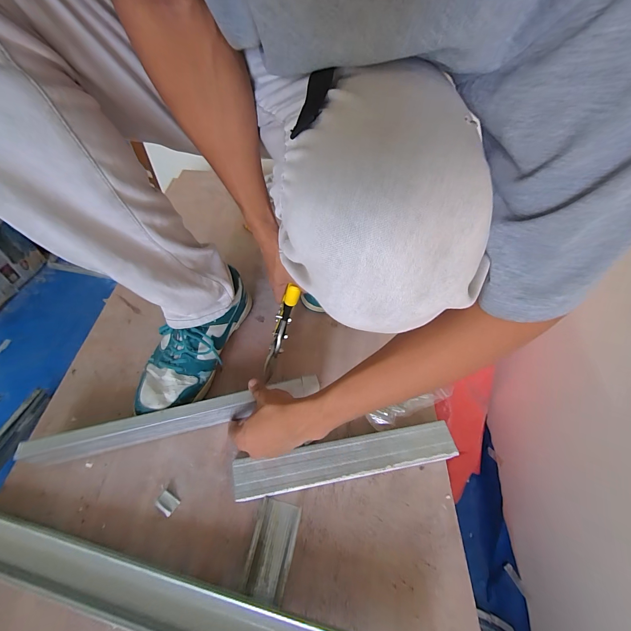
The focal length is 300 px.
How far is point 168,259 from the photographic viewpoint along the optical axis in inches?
15.04

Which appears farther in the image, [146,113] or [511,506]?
[511,506]

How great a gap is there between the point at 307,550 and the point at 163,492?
200 mm

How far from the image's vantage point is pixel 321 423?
0.313m

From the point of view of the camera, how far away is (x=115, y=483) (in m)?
0.400

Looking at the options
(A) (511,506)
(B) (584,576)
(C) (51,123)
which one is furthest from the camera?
(A) (511,506)

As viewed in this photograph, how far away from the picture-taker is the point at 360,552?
0.369 metres

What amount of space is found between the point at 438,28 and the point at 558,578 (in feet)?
3.458

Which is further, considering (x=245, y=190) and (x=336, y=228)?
(x=245, y=190)

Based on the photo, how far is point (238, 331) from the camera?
1.792 feet

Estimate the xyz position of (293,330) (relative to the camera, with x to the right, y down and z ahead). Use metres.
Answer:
(-0.041, 0.028, 0.571)

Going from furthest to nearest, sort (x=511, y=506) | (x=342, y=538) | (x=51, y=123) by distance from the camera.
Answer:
(x=511, y=506), (x=342, y=538), (x=51, y=123)

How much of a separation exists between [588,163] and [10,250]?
80.27 inches

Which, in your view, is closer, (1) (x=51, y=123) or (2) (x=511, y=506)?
(1) (x=51, y=123)

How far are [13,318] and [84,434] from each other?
1.509 meters

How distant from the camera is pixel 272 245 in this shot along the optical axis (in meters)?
0.443

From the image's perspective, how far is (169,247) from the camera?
364 mm

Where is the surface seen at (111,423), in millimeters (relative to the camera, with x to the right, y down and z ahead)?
(-272, 144, 398)

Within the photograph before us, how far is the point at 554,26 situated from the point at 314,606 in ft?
1.711

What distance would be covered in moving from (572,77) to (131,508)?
1.869ft

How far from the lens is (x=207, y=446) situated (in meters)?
0.431

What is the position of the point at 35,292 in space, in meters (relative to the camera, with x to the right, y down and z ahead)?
(-1.392, -0.114, 1.487)

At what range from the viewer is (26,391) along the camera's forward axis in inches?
47.15
